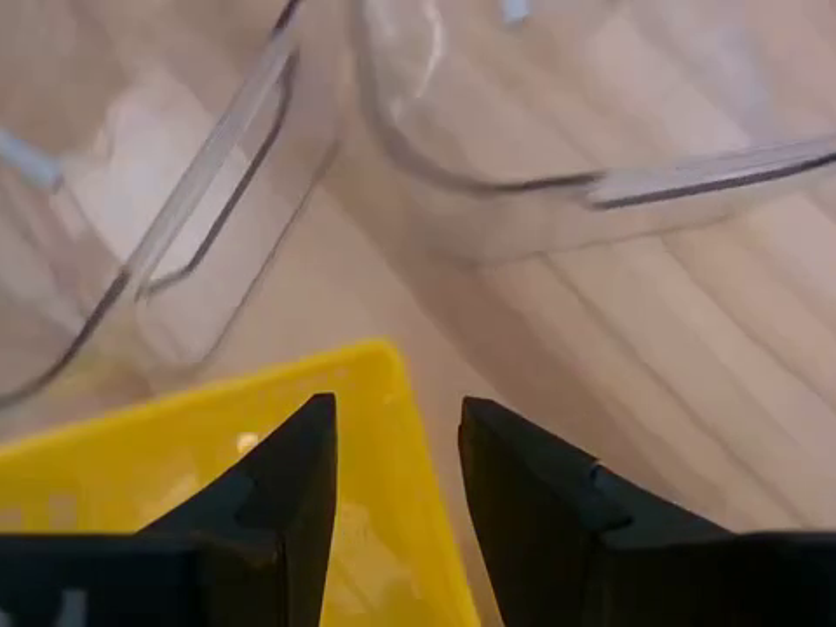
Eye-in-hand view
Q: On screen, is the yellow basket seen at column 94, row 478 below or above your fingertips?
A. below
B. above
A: A.
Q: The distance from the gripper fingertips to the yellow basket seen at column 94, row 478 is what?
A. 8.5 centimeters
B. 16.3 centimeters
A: B.
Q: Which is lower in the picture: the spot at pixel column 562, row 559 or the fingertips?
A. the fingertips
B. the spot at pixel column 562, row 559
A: B.
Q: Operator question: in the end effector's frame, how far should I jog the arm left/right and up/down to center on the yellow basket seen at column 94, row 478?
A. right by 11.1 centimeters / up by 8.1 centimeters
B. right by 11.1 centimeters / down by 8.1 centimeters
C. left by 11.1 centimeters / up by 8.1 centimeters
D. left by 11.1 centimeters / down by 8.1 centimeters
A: D.
